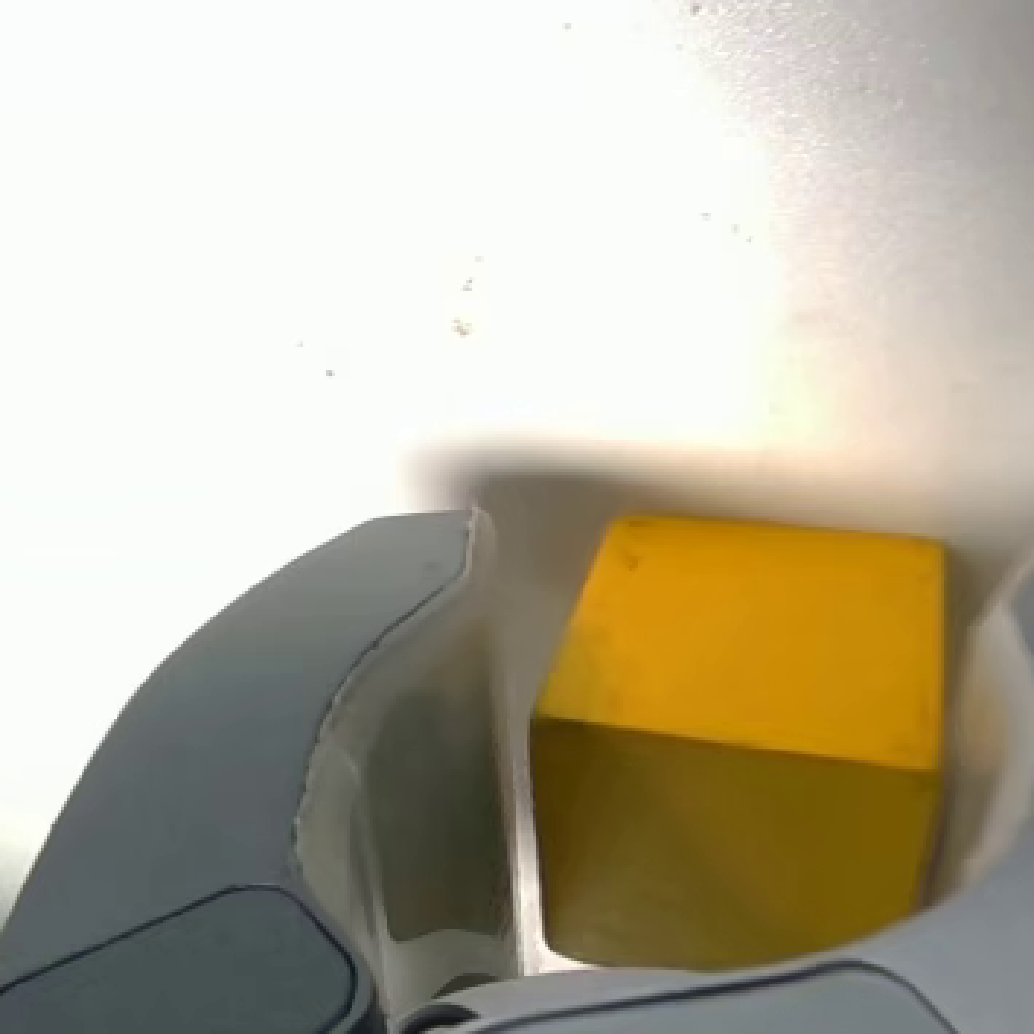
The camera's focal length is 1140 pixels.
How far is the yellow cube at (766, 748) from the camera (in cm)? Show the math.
Physical size ~ 3.8 cm
Opposite edges: (534, 735), (938, 758)
Apparent size = sqrt((938 - 534)**2 + (758 - 735)**2) = 405 px
Distance = focal length * physical size / apparent size = 1140 * 3.8 / 405 = 10.7 cm
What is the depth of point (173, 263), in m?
0.144
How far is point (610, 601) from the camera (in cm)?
12.7
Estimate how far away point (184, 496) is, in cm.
16.8
